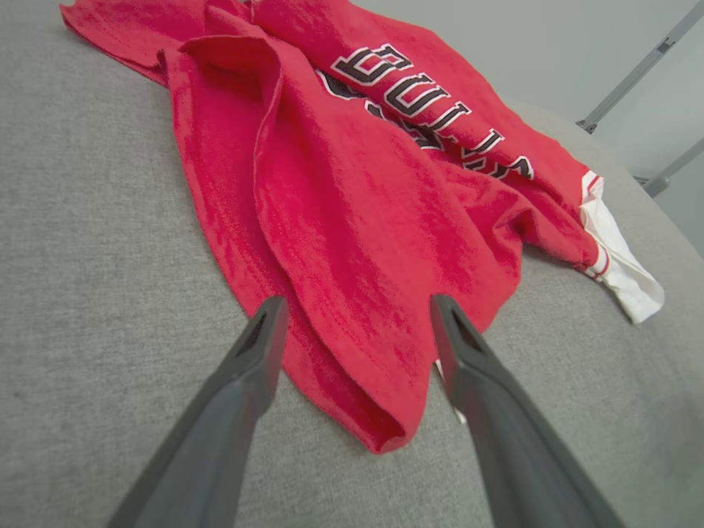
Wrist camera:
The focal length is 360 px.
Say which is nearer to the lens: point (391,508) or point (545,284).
Point (391,508), it seems.

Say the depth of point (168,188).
About 17.0 cm.

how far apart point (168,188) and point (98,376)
Straight line: 8.8 cm.

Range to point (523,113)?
About 46.5 cm.

